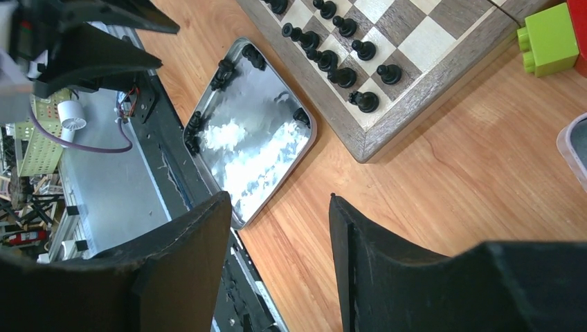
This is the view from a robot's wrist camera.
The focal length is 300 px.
Question: how far r the fingers from the silver tray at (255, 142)
Give it in cm. Roughly is fine.
Answer: 22 cm.

Question: How much farther forward along the gripper's axis is the green block than the fingertips? Give it in cm. Roughly is fine.
Answer: 9 cm.

Question: How much do the fingers need to go left or right to get in line with the board at (441, 37)? Give it in cm. Roughly is fine.
Answer: 12 cm right.

Question: Compute the distance along the gripper's forward axis from the finger tips to the board at (441, 37). Give it in cm. Roughly is fine.
Answer: 13 cm.

Question: What's the left-right separation from the fingertips to the green block? Give it in cm. Roughly is fine.
Answer: 16 cm right.

